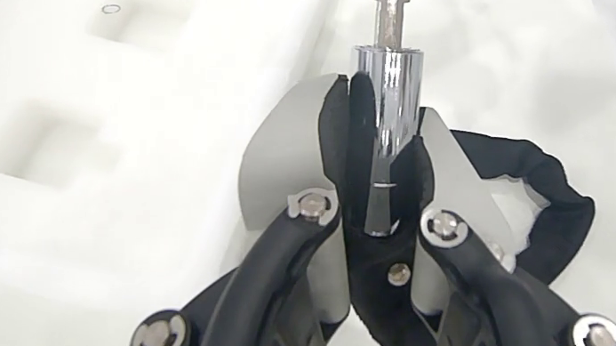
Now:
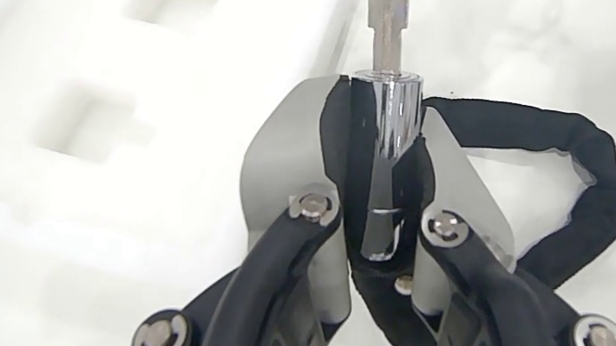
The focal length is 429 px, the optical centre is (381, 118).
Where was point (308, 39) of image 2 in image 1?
[280, 60]
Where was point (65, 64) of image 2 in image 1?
[23, 83]
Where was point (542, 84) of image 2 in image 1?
[508, 105]
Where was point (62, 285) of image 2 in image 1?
[17, 318]
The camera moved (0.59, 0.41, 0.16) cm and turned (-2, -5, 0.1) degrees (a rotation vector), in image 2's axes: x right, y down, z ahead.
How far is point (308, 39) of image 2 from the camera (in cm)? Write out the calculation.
In image 1: (280, 60)
Lens distortion: small
Without the rotation = (280, 60) rotated by (2, 5, -0.1) degrees = (318, 46)
Shift in x = 318 - 308 = 10 px
Pixels from centre = 318 - 381 = -63 px
Depth = (focal length · move right - pixels from centre · move ahead) / shift = (429 · 0.59 - (-63) · 0.16) / 10 = (253.11 - (-10.08)) / 10 = 263.19 / 10 = 26.3 cm
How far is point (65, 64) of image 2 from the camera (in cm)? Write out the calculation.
In image 1: (23, 83)
Lens distortion: too large to triangulate
Depth ≈ 23.7 cm
